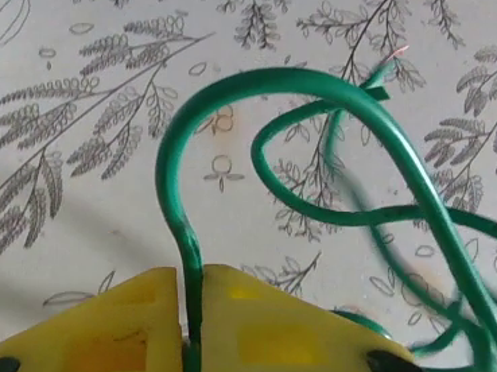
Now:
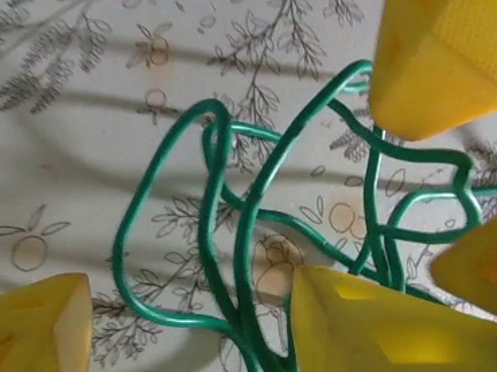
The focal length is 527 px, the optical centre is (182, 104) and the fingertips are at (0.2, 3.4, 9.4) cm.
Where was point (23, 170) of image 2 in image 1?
[94, 235]
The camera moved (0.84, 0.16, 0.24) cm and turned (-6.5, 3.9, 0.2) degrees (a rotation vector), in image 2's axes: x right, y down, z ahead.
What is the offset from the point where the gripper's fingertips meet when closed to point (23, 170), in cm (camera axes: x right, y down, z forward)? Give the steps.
Same point in image 1: (94, 235)
Lens distortion: small
Corrected for the turn = (94, 235) rotated by (6.5, -3.9, -0.2) degrees = (59, 175)
Shift in x = 59 - 23 = 36 px
Pixels from centre = 59 - 182 = -123 px
Depth = (focal length * move right - pixels from centre * move ahead) / shift = (527 * 0.84 - (-123) * 0.24) / 36 = (442.68 - (-29.52)) / 36 = 472.2 / 36 = 13.1 cm
Right of the camera = (x - centre x) * depth / focal length = (23 - 182) * 13.1 / 527 = -4.0 cm
Down from the camera = (y - centre y) * depth / focal length = (170 - 104) * 13.1 / 527 = 1.6 cm
Offset = (right, down, depth) - fingertips = (-4.0, 1.6, 13.1) - (0.2, 3.4, 9.4) = (-4.2, -1.8, 3.7) cm
Between the fingers? no
